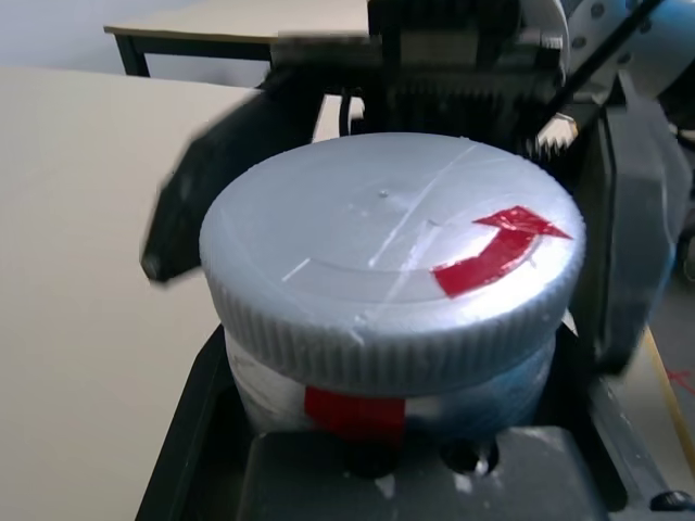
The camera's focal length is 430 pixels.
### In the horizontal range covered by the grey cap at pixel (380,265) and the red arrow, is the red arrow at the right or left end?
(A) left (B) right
B

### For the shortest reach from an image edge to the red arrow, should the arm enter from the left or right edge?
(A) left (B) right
B

